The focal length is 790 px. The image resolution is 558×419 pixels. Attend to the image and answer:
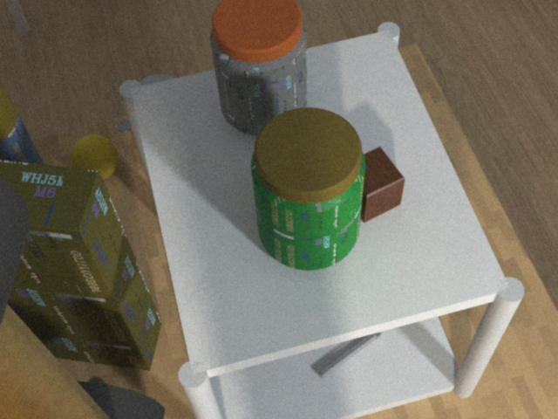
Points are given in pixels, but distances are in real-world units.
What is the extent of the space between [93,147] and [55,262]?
31.9 cm

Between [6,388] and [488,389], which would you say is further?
[488,389]

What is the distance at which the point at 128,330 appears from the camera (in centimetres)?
75.5

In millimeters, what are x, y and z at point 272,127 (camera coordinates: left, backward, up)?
(5, -574, 60)

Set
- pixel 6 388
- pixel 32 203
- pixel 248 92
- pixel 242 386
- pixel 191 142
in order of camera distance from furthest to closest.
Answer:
pixel 242 386, pixel 191 142, pixel 248 92, pixel 32 203, pixel 6 388

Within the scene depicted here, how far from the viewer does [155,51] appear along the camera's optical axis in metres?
2.105

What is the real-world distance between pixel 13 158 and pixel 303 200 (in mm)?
441

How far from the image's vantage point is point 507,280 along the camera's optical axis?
629mm

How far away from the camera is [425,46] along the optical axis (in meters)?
2.077

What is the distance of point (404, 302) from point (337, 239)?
0.252ft

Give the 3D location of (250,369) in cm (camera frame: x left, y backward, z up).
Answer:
(3.0, -83.0, -16.9)

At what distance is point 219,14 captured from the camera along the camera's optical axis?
64.1 cm

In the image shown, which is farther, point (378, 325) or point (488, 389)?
point (488, 389)

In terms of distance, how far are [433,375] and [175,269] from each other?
1.068 ft

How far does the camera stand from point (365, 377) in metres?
0.821

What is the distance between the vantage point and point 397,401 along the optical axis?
0.807 m

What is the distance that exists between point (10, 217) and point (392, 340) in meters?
0.552

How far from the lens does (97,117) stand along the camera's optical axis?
1.993m

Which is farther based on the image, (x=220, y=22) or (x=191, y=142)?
(x=191, y=142)

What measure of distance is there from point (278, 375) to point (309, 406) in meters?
0.046

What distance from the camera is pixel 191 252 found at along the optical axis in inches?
25.73

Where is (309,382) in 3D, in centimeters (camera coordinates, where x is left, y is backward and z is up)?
(-3.2, -82.0, -18.1)

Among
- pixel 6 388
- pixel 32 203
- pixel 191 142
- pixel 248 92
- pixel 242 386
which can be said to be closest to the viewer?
pixel 6 388
